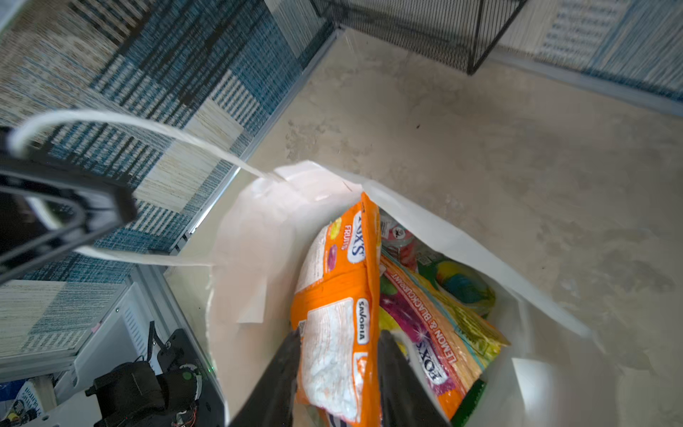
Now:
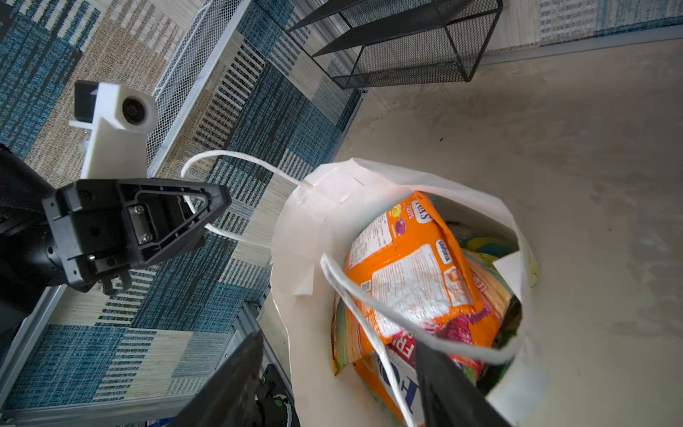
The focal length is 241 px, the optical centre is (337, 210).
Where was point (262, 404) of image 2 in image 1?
[165, 379]
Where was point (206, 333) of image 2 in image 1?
[88, 283]
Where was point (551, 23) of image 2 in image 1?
[555, 40]
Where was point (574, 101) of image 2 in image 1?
[549, 135]
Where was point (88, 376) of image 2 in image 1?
out of view
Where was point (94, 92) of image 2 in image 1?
moved
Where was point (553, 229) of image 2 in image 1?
[499, 254]
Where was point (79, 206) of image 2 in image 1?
moved
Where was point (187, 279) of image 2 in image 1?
hidden
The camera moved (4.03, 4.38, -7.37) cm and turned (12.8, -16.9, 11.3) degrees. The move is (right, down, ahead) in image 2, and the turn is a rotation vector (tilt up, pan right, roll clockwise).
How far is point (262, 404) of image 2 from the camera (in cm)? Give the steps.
Match in image 1: (165, 379)
Lens distortion: small, but non-square pixels can throw off triangulation
Depth ≈ 47.4 cm
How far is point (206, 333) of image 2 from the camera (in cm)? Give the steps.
Match in image 1: (88, 283)
Lens distortion: small, but non-square pixels can throw off triangulation
Depth ≈ 67.7 cm
